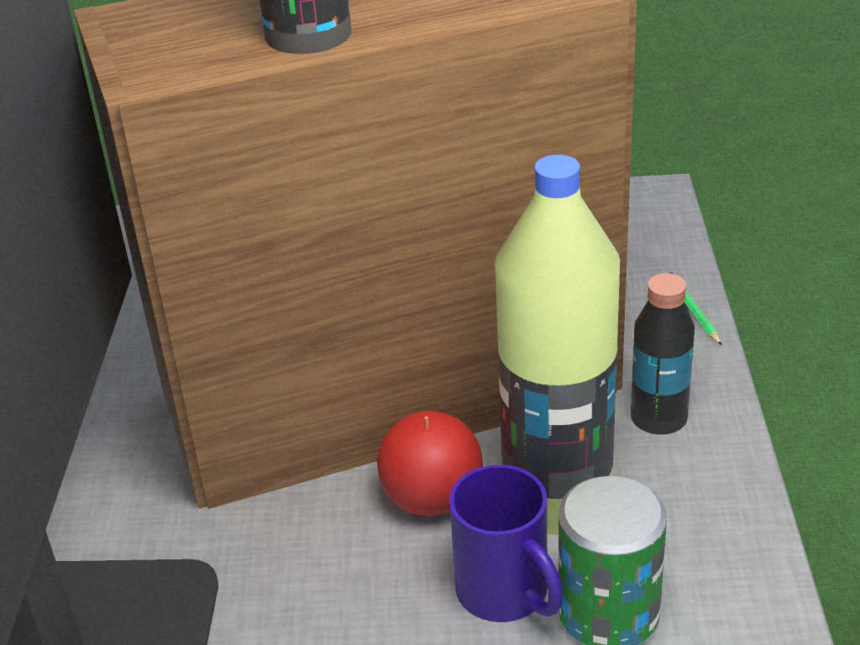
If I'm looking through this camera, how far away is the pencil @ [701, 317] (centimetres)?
roughly 127.3 cm

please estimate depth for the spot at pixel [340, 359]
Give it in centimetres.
roughly 108.2 cm

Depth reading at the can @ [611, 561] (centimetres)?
roughly 92.6 cm

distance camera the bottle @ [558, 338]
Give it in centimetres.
roughly 95.9 cm

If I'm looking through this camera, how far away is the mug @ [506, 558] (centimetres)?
roughly 97.3 cm

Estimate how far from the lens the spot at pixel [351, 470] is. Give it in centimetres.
roughly 115.1 cm

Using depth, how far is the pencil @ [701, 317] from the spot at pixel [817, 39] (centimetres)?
roughly 222.1 cm

